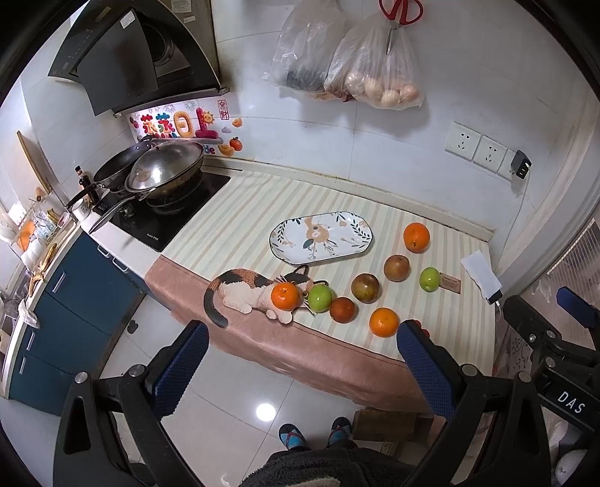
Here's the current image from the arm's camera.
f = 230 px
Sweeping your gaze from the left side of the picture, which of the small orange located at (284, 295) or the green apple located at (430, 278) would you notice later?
the green apple
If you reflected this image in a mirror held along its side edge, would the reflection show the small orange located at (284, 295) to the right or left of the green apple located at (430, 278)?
right
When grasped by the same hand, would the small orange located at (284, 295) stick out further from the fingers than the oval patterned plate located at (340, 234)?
no
